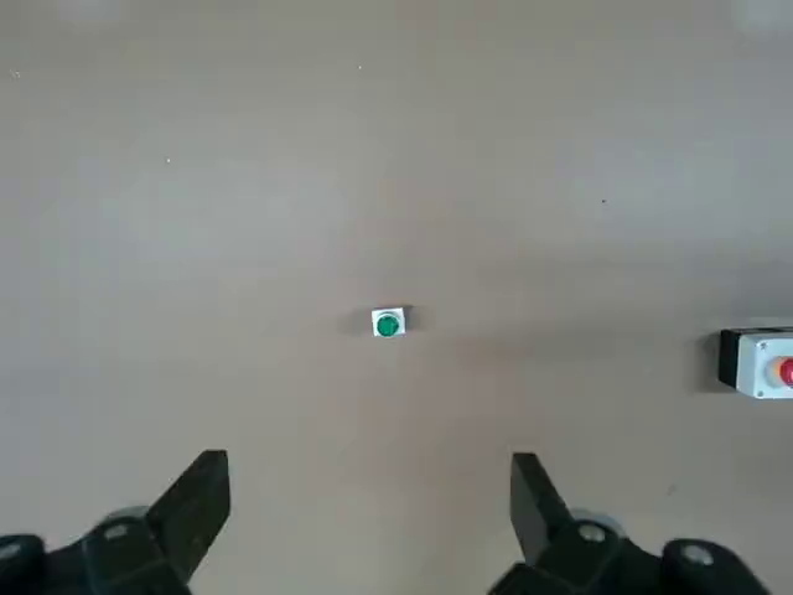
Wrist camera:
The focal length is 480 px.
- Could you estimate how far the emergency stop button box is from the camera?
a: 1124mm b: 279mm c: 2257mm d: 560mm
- d
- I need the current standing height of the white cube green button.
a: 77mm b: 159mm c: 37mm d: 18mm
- a
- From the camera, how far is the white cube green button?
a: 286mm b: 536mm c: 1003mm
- b
